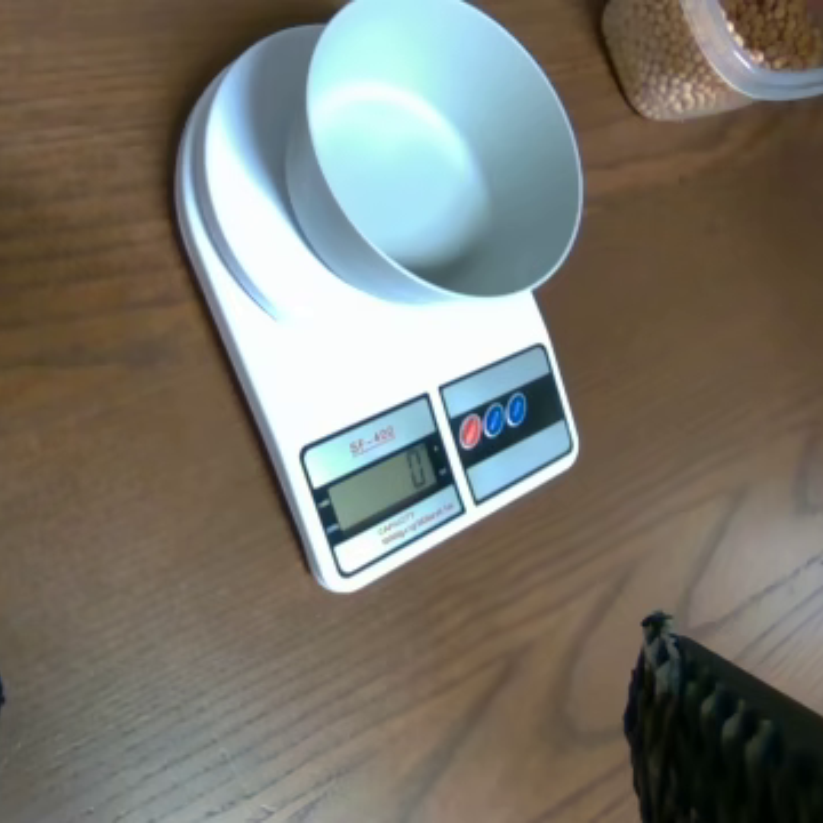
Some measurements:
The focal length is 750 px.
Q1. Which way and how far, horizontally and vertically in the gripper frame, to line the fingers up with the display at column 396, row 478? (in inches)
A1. Right by 1.3 inches; down by 3.5 inches

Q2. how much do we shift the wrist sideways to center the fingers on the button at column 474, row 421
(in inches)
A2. Right by 2.7 inches

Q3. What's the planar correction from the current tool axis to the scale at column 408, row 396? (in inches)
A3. Right by 1.5 inches; down by 2.4 inches

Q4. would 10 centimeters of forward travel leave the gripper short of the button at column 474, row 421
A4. Yes

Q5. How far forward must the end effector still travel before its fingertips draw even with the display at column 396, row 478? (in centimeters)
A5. Roughly 19.5 centimeters

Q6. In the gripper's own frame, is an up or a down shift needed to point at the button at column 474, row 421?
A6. Down

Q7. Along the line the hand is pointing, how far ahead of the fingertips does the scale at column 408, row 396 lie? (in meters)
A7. Roughly 0.214 meters

